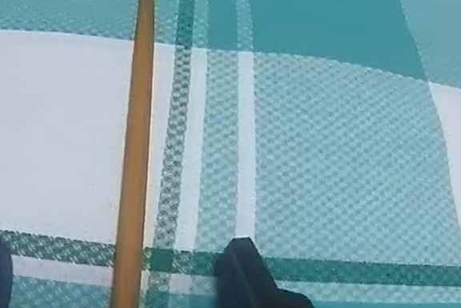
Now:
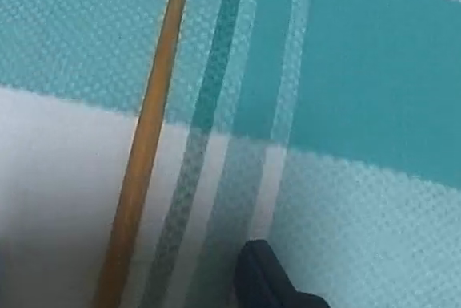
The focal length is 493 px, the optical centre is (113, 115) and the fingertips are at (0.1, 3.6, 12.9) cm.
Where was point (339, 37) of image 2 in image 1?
out of view
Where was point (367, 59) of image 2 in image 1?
out of view
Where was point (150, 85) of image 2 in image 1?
[139, 21]
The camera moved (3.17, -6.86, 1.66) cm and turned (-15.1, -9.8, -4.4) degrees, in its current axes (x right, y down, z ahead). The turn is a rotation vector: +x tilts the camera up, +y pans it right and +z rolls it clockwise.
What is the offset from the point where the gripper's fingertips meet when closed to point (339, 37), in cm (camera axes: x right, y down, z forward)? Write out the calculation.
Match in image 1: out of view, so can't triangulate
Estimated depth ≈ 14.2 cm
Right of the camera ≈ 7.1 cm
Down from the camera ≈ -2.5 cm
From the fingertips = (right, down, depth) − fingertips = (7.1, -2.5, 14.2) − (0.1, 3.6, 12.9) = (7.0, -6.1, 1.3) cm
If I closed now, would that point be between the fingertips? no
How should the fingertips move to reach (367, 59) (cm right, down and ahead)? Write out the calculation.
Match in image 1: out of view, so can't triangulate
Estimated depth ≈ 13.8 cm
Right of the camera ≈ 7.9 cm
Down from the camera ≈ -1.7 cm
From the fingertips = (right, down, depth) − fingertips = (7.9, -1.7, 13.8) − (0.1, 3.6, 12.9) = (7.8, -5.3, 0.9) cm
If I closed now, would that point be between the fingertips? no
